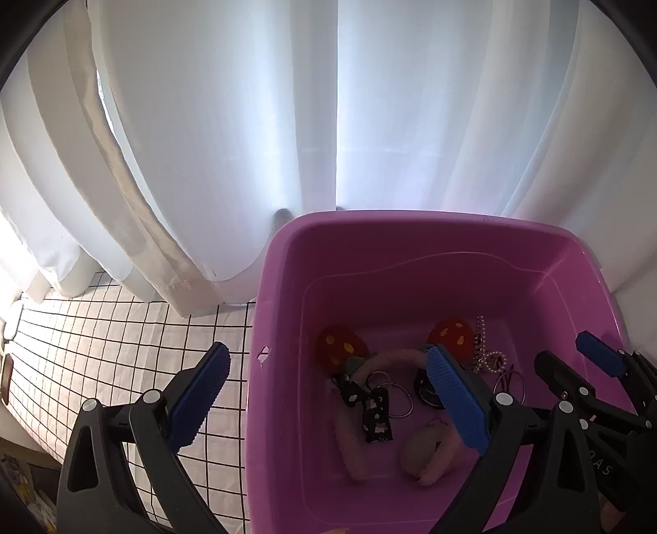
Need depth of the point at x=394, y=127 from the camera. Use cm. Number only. 19.7
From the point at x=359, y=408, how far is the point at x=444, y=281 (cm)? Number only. 17.0
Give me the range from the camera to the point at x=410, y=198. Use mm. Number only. 260
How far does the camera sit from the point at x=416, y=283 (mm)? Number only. 254
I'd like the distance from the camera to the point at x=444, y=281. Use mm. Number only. 256
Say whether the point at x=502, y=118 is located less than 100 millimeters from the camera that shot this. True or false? false
